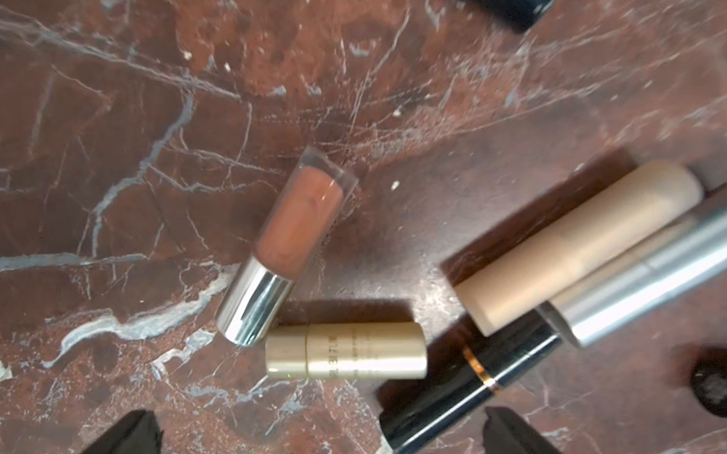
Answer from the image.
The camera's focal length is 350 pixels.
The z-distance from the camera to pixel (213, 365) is 154 millimeters.
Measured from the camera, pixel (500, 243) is 151 millimeters away.
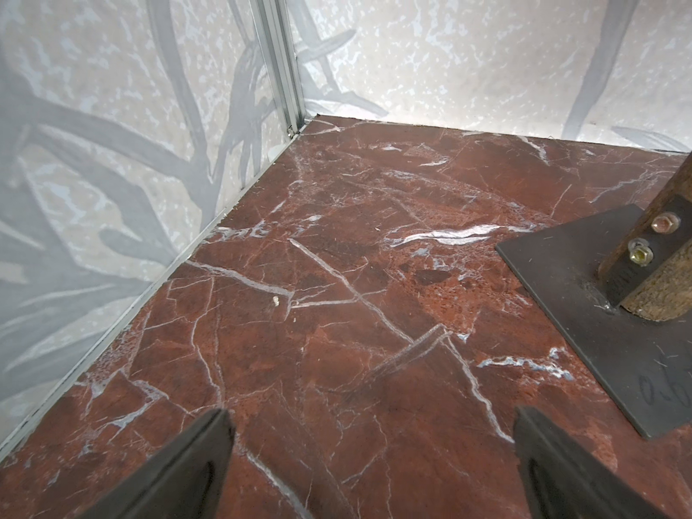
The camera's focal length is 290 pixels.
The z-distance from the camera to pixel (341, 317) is 212 millimeters.
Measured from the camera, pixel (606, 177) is 278 millimeters away.
